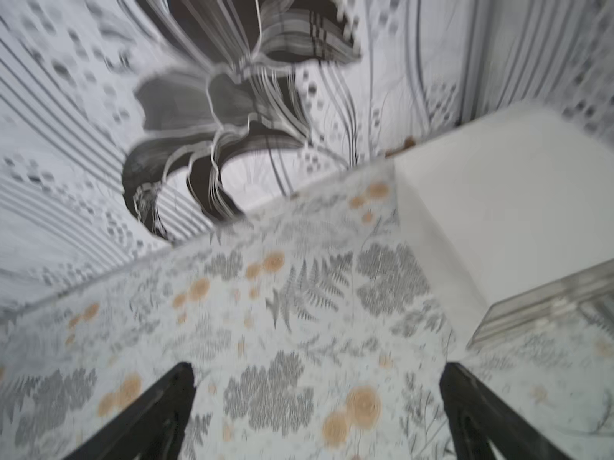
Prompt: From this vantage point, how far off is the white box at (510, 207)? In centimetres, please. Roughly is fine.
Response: 21 centimetres

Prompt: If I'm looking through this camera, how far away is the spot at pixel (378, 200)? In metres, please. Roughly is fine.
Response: 0.44 metres

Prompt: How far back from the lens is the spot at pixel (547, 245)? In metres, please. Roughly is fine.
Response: 0.19 metres

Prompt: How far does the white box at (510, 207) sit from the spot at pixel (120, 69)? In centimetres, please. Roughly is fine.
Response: 49 centimetres

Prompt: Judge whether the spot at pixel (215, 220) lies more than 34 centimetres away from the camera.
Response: yes

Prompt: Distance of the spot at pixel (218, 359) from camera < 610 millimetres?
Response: yes

